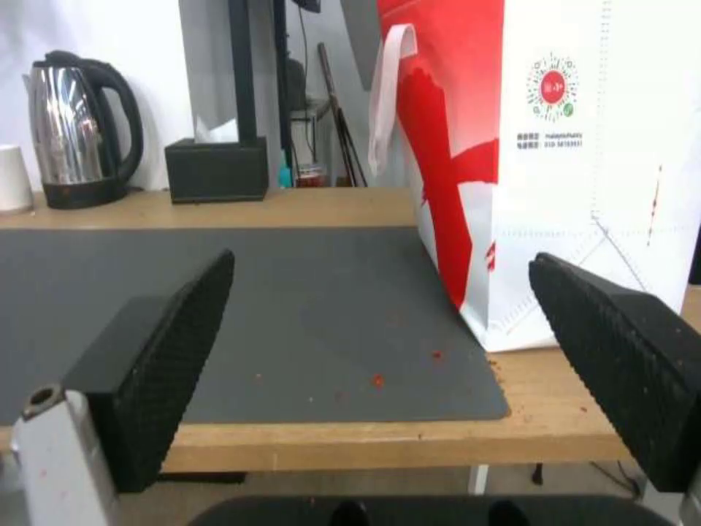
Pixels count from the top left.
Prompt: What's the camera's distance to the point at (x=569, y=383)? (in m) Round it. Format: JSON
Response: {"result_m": 0.32}

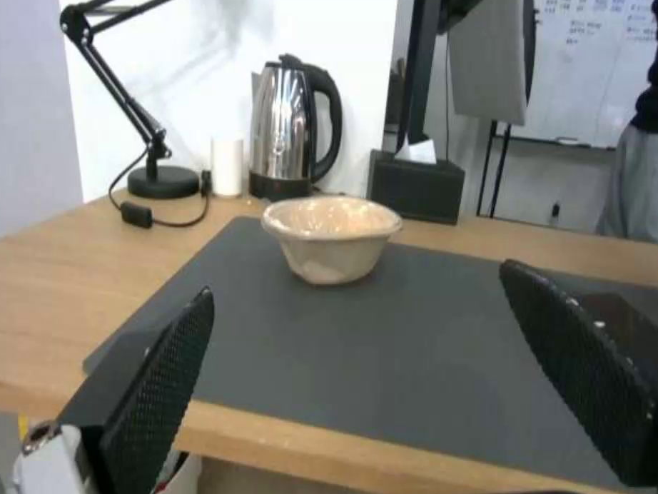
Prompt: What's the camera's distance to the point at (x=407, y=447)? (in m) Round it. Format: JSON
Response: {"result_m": 0.26}

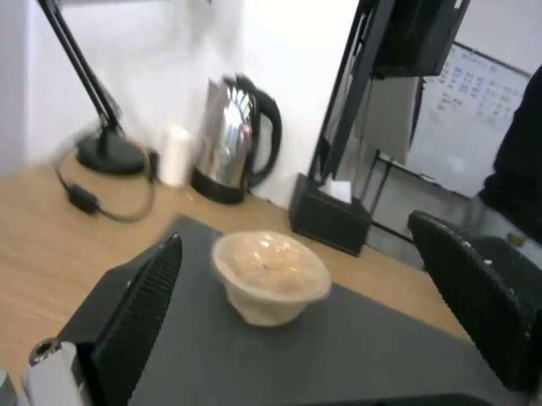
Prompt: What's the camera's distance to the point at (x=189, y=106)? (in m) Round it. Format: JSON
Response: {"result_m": 0.80}

